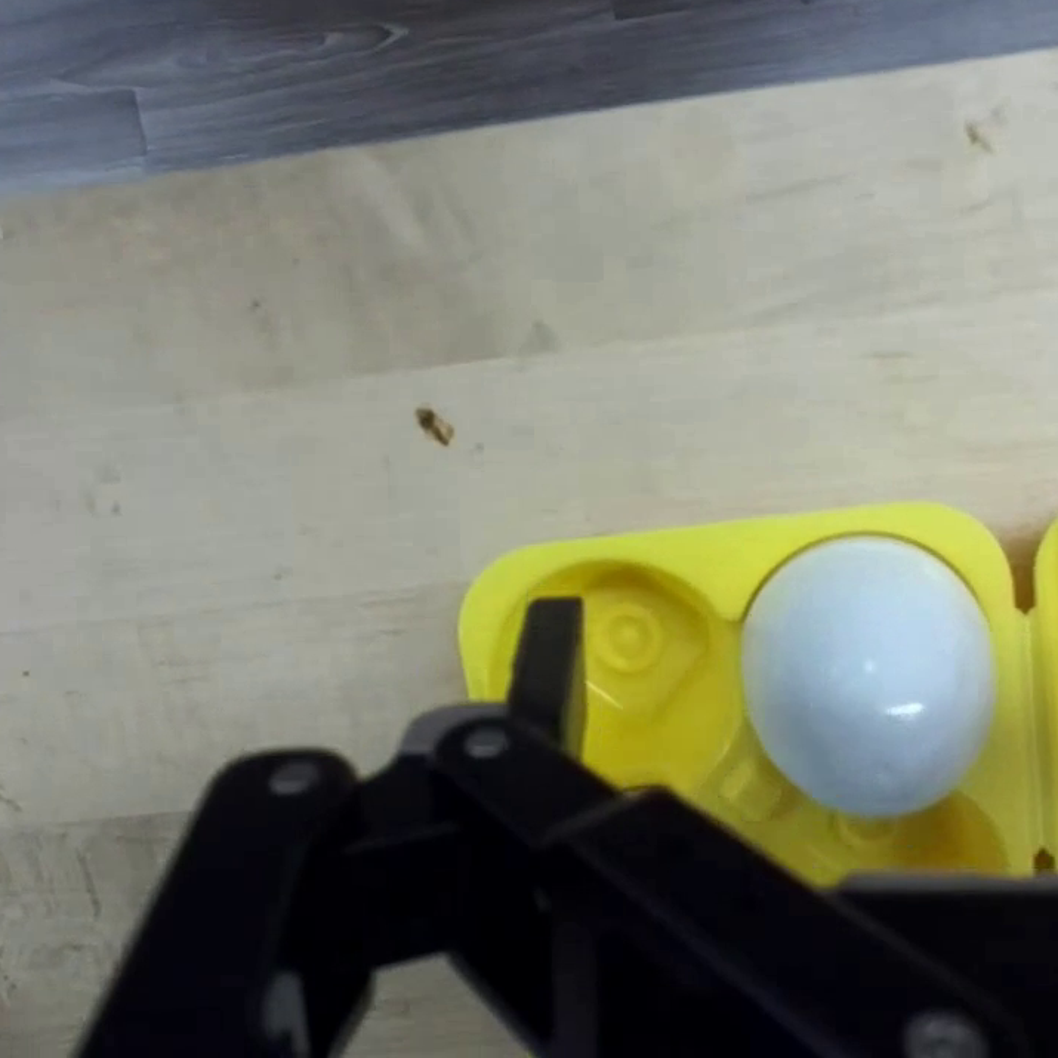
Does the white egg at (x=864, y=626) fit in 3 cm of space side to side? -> nope
